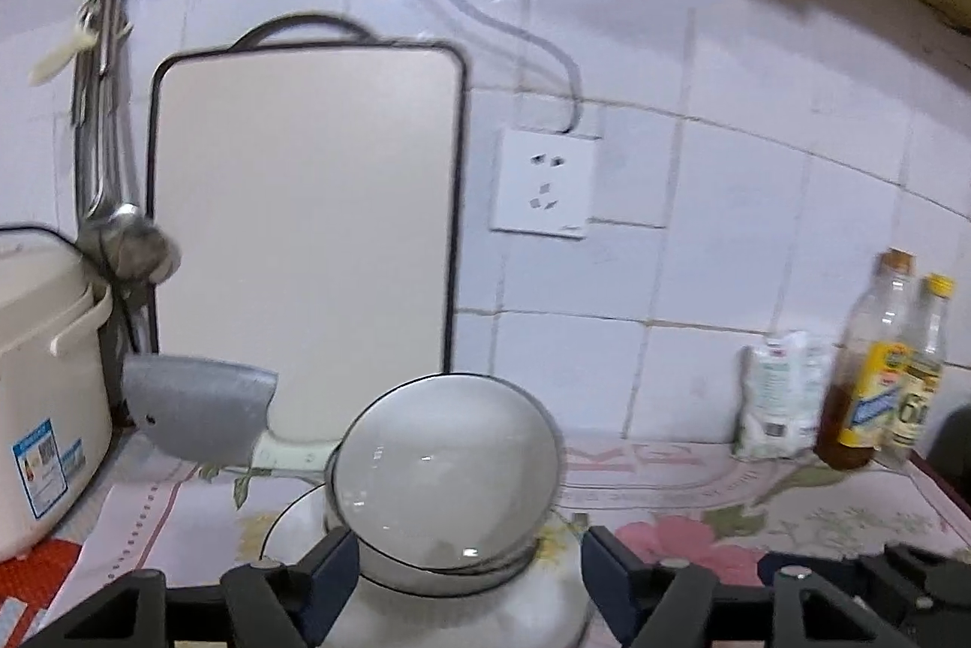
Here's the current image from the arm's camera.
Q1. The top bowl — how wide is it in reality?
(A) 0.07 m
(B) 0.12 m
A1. B

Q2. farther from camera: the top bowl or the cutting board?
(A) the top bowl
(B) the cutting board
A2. B

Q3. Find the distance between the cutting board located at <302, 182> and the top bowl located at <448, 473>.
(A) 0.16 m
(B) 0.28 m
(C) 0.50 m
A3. B

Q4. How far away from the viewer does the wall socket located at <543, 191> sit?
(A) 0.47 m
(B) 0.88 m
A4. A

